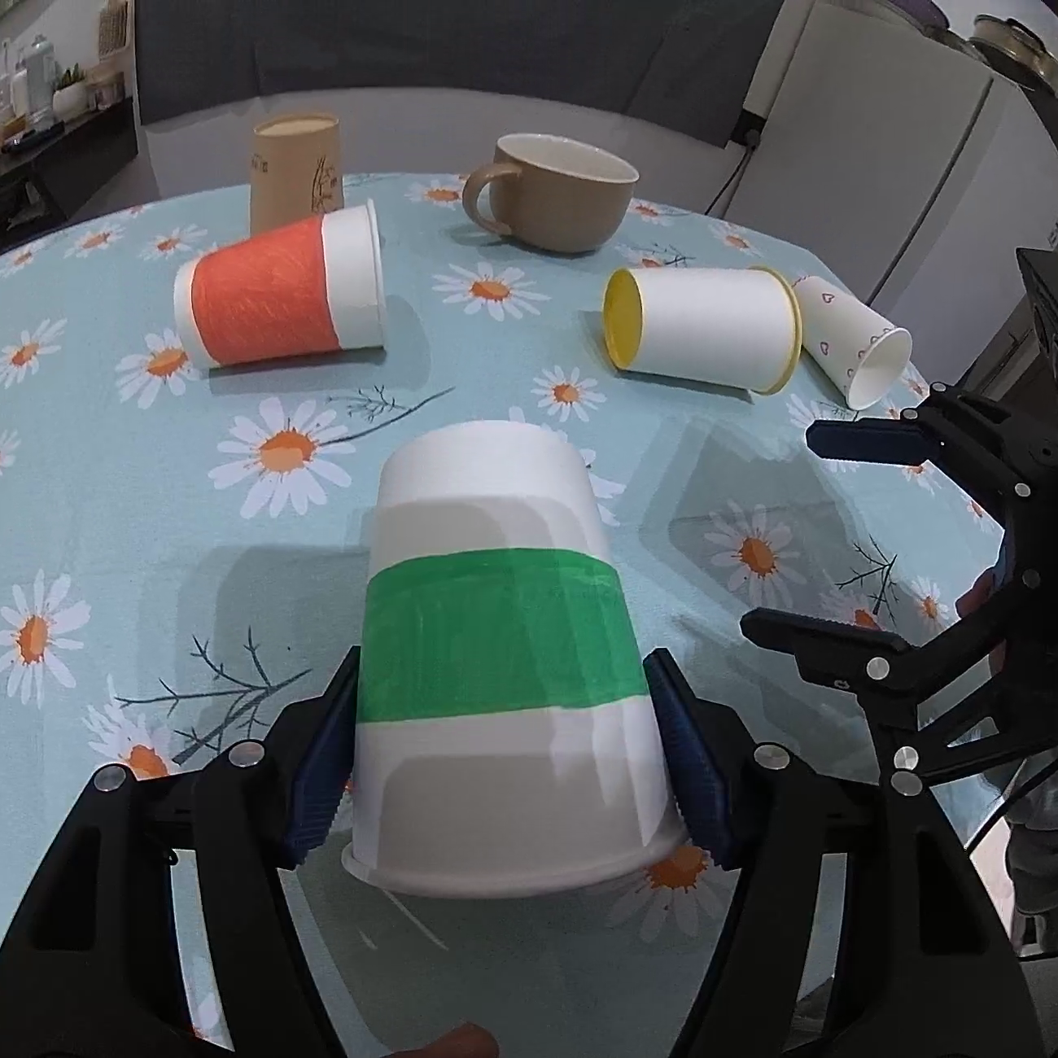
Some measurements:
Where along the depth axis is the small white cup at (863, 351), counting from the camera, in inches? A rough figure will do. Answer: 10
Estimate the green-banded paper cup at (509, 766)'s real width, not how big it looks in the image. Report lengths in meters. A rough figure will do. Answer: 0.05
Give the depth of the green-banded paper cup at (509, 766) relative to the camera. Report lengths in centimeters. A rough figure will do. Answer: 7
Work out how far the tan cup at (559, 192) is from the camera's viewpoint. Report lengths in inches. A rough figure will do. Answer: 10
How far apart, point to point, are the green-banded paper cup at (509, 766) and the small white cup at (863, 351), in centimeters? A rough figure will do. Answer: 33
